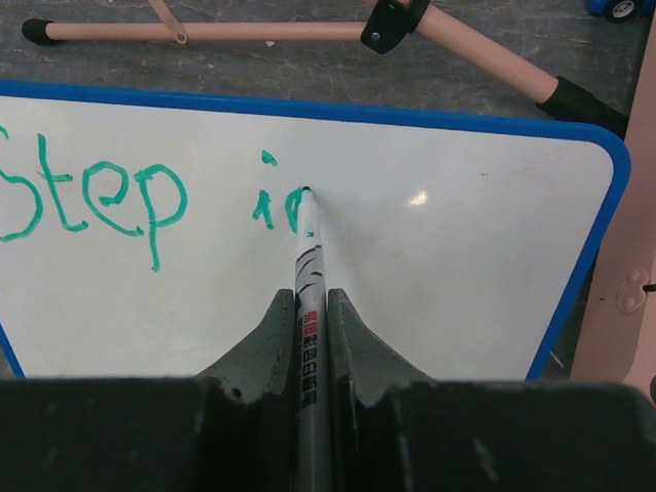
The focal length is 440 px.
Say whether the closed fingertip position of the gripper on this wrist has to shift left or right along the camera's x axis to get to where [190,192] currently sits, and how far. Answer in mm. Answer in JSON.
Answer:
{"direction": "left", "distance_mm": 55}

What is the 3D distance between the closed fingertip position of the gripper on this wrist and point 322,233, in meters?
0.05

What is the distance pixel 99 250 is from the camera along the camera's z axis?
0.21 meters

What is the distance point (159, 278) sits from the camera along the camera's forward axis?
215 mm

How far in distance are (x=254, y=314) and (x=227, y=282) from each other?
0.02 meters

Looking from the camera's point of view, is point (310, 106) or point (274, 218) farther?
point (274, 218)

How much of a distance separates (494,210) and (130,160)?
15.0 centimetres

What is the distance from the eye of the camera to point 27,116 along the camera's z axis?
0.18 metres

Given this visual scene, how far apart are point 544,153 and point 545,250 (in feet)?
0.14

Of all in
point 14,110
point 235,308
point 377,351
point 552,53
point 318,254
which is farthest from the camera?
point 552,53

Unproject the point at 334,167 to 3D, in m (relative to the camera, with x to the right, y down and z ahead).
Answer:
(0.003, -0.031, 0.175)

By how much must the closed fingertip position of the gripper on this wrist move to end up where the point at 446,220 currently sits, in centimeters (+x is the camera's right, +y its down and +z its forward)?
(5.2, -2.8, 3.1)

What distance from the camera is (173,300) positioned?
22.1cm

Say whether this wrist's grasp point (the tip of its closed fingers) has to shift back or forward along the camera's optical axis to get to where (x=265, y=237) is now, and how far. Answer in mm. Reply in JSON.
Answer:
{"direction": "forward", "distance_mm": 46}

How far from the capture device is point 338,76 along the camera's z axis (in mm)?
372

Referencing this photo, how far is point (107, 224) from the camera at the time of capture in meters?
0.20

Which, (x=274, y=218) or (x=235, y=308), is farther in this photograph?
(x=235, y=308)

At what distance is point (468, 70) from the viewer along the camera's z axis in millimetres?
371

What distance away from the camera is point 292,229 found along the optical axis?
0.19 m

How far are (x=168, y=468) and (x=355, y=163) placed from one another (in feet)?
0.50

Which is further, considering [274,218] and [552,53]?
[552,53]

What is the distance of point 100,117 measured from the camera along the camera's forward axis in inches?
6.84

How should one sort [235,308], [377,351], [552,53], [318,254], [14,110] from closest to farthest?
1. [377,351]
2. [318,254]
3. [14,110]
4. [235,308]
5. [552,53]

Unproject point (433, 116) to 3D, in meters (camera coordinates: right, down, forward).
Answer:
(0.038, -0.048, 0.163)

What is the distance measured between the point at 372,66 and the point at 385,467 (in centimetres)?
38.4

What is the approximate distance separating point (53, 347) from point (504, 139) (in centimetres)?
25.8

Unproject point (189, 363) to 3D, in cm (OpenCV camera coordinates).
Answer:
(-7.7, 6.5, 24.4)
